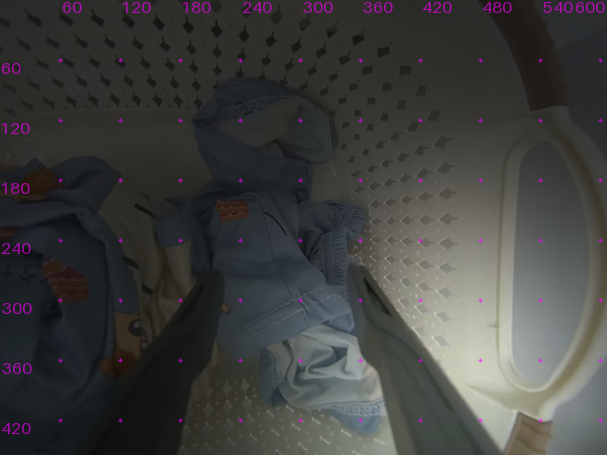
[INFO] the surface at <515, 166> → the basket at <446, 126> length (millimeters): 34
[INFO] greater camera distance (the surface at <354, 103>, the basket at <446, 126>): surface at <354, 103>
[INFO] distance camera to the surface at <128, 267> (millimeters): 133
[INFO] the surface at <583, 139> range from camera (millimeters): 99
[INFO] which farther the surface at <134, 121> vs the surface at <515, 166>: surface at <134, 121>
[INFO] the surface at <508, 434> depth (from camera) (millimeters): 116
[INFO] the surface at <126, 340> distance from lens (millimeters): 131
